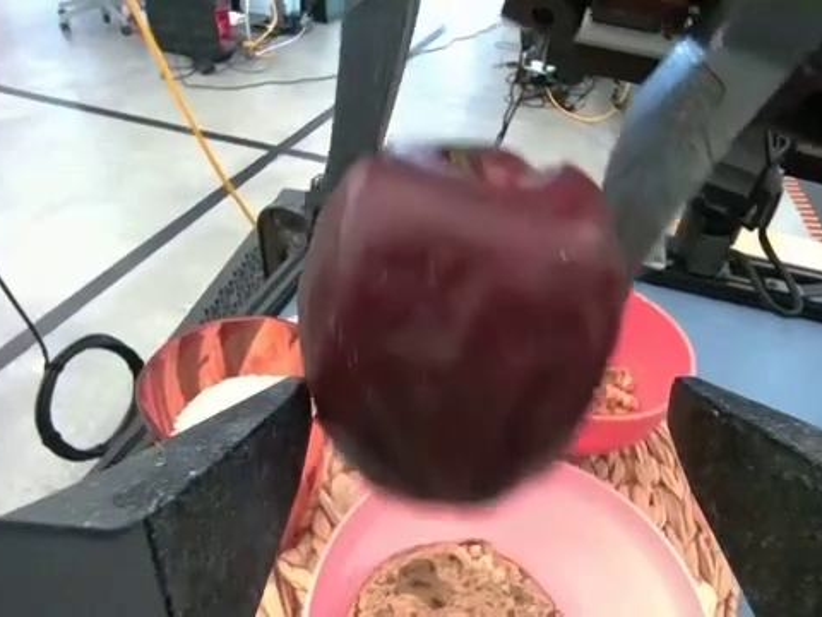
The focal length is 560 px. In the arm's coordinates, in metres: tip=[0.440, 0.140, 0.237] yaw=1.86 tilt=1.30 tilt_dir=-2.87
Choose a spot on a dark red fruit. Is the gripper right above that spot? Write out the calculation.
Dark red fruit: pixel (466, 283)
Going straight down, the gripper lands at: (497, 410)
Offset right in the picture ≈ -0.009 m
Offset up in the picture ≈ -0.003 m
Picture right, in the arm's axes = (cos(yaw), sin(yaw)) = (cos(1.86), sin(1.86)) = (-0.285, 0.958)
Picture up, in the arm's axes = (-sin(yaw), cos(yaw)) = (-0.958, -0.285)
Move = offset right × picture right + offset up × picture up = -0.009 × (-0.285, 0.958) + (-0.003) × (-0.958, -0.285) = (0.005, -0.008) m
Goal = tip + move = (0.440, 0.140) + (0.005, -0.008) = (0.445, 0.132) m
Distance to move = √(0.005² + (-0.008)²) = 0.009 m
Lined up (within 0.02 m)? 0.009 < 0.02, so yes
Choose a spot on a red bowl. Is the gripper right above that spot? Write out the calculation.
Red bowl: pixel (653, 352)
Going straight down, the gripper lands at: (497, 410)
Offset right in the picture ≈ 0.148 m
Offset up in the picture ≈ 0.224 m
Picture right, in the arm's axes = (cos(yaw), sin(yaw)) = (cos(1.86), sin(1.86)) = (-0.285, 0.958)
Picture up, in the arm's axes = (-sin(yaw), cos(yaw)) = (-0.958, -0.285)
Move = offset right × picture right + offset up × picture up = 0.148 × (-0.285, 0.958) + 0.224 × (-0.958, -0.285) = (-0.257, 0.078) m
Goal = tip + move = (0.440, 0.140) + (-0.257, 0.078) = (0.183, 0.218) m
Distance to move = √((-0.257)² + 0.078²) = 0.269 m
Lined up (within 0.02 m)? 0.269 ≥ 0.02, so no
